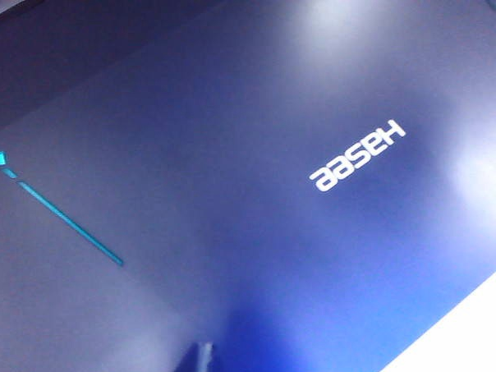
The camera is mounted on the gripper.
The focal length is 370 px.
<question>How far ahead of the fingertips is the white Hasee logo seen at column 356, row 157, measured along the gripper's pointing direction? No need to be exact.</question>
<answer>9 centimeters</answer>
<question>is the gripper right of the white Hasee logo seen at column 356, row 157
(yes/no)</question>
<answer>No</answer>
